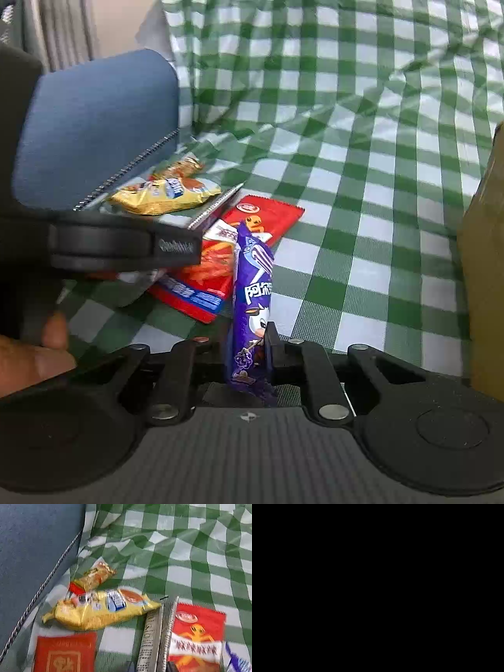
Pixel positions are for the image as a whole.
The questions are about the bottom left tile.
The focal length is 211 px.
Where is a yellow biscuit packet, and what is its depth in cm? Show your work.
Position in the image: (100, 612)
Opposite edges: (96, 591), (105, 627)
Size in pixels = √((105 − 96)² + (627 − 591)²) = 37 px
Actual size ≈ 3.6 cm
Distance = focal length × actual size ÷ size in pixels = 211 × 3.6 ÷ 37 = 20.5 cm
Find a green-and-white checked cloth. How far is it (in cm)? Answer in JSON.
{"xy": [242, 545], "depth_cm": 33.5}
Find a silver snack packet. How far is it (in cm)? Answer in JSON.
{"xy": [154, 652], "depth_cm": 15.6}
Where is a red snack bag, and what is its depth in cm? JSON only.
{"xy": [196, 641], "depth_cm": 19.8}
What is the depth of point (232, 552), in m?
0.331
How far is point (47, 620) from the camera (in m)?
0.189
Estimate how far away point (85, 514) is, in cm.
27.5
